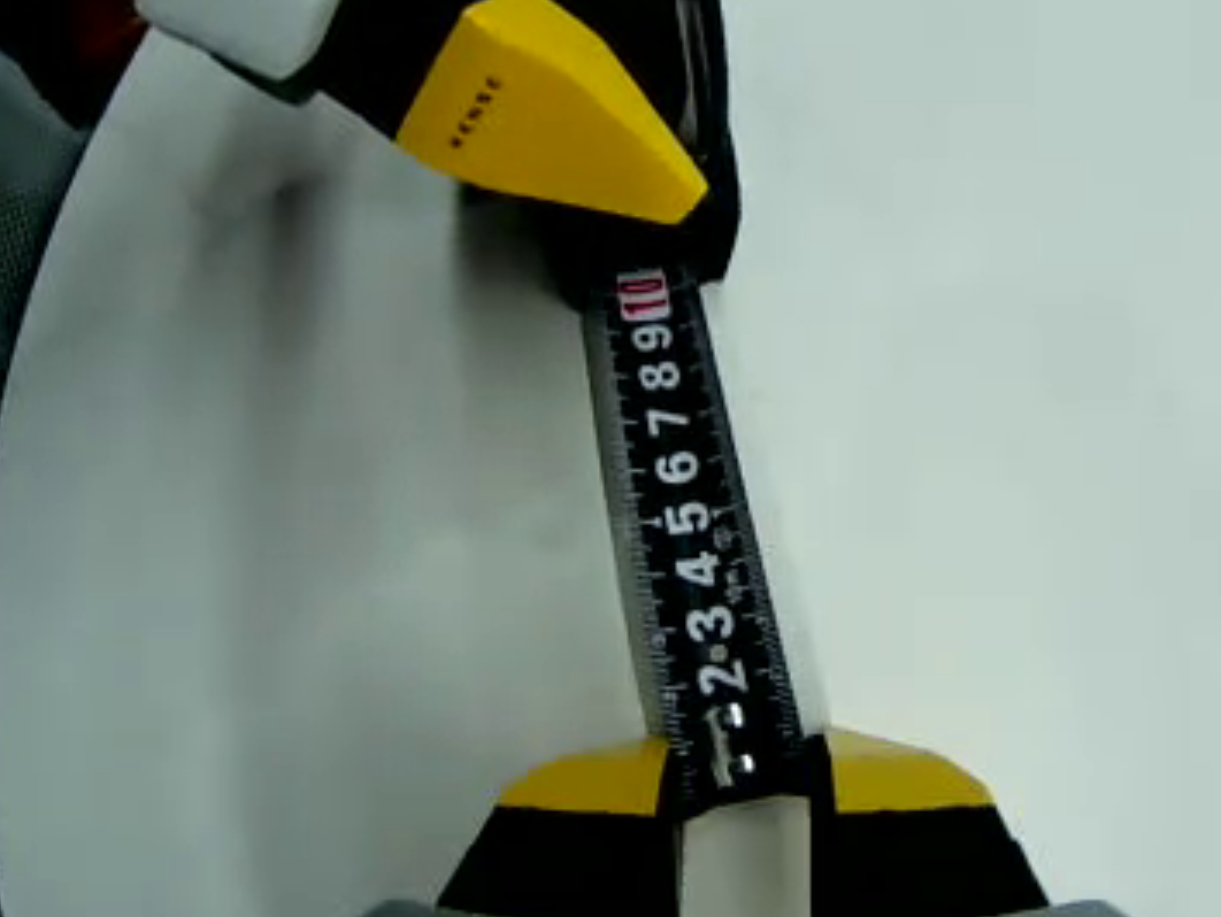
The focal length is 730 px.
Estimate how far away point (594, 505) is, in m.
0.146
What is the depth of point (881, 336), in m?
0.161
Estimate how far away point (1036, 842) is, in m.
0.114
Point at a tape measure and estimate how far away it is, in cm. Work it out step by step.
Location: (698, 591)
Edges: (619, 553), (753, 522)
Apparent size = sqrt((753 - 619)^2 + (553 - 522)^2) = 138 px
Actual size: about 2.3 cm
Distance from the camera = focal length * actual size / apparent size = 730 * 2.3 / 138 = 12.2 cm
